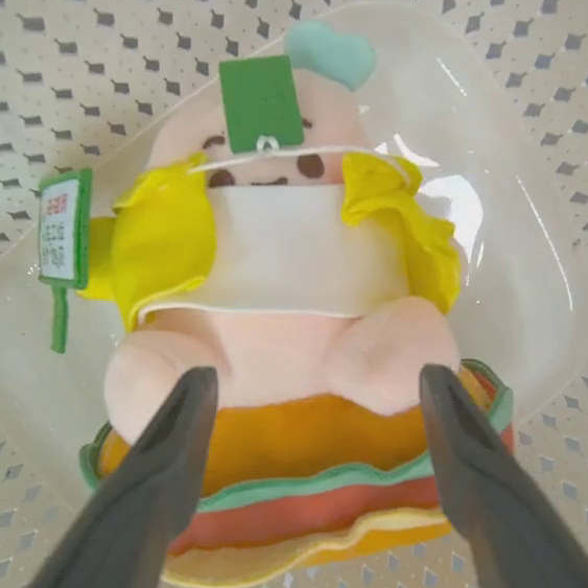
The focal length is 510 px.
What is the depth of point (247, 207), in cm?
15.2
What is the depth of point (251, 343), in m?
0.155
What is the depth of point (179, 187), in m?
0.156
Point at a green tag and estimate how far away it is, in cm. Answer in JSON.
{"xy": [262, 111], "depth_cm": 15.4}
